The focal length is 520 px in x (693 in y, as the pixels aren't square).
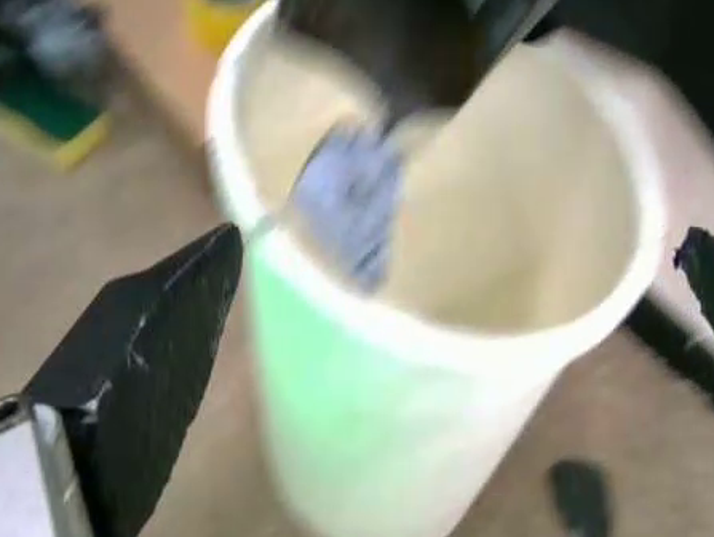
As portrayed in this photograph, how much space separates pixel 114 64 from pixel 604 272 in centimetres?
59.5

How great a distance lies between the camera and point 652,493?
1.594ft

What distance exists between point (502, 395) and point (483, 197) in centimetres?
21.2

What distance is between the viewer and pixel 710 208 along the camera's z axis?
0.466 meters

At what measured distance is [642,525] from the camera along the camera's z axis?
47.0cm

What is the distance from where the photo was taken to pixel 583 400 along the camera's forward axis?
1.738ft

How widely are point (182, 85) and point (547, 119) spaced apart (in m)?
0.425

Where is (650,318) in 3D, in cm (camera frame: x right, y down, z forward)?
(32.4, 4.2, 54.4)

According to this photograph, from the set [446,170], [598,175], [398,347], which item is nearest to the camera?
[398,347]

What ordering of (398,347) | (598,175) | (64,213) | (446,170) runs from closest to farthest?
1. (398,347)
2. (598,175)
3. (446,170)
4. (64,213)

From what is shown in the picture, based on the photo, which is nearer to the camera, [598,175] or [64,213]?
[598,175]

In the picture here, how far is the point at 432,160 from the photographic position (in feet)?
1.431

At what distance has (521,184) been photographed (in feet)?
1.276

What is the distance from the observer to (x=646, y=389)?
1.761 feet

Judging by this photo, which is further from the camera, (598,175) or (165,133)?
(165,133)

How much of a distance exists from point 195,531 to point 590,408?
384 mm

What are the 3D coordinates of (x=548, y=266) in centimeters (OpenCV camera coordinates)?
(14.0, -0.1, 36.7)

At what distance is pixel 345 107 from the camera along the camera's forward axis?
0.404 m

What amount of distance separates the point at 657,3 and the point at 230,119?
1.221 ft

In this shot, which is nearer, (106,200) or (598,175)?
(598,175)

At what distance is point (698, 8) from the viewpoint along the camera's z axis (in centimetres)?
39.2

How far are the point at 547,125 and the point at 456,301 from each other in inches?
5.92

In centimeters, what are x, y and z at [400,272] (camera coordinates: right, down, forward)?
(4.2, 0.2, 48.8)
